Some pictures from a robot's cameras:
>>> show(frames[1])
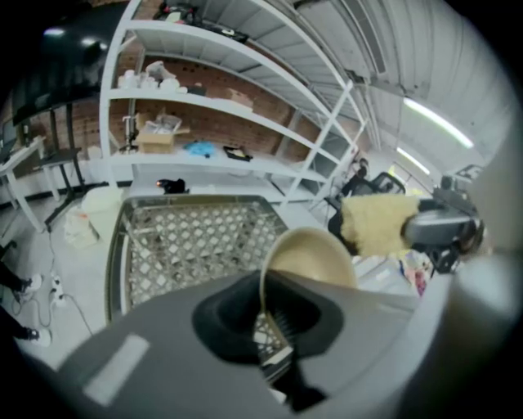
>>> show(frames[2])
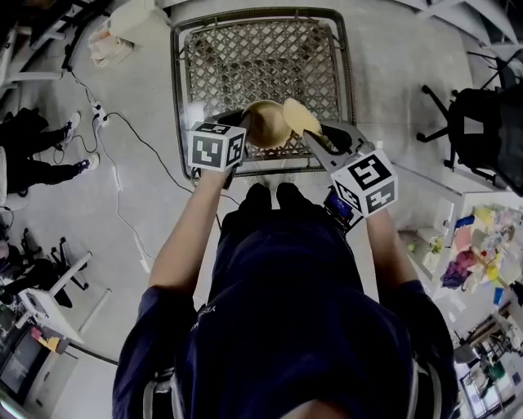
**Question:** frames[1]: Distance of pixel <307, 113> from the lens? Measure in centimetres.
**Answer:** Around 144.7 centimetres.

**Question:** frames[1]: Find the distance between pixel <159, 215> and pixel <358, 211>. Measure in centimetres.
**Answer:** About 48.2 centimetres apart.

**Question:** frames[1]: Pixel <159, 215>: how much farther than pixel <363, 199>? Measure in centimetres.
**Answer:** 22.5 centimetres more distance.

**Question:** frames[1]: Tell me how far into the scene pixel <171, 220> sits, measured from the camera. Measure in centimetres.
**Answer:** About 33.8 centimetres from the camera.

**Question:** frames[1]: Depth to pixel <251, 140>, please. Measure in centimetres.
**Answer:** I'd say 150.0 centimetres.

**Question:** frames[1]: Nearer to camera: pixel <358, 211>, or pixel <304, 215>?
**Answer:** pixel <358, 211>

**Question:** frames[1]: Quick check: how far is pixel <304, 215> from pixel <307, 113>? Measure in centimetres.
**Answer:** Best guess: 157.2 centimetres.

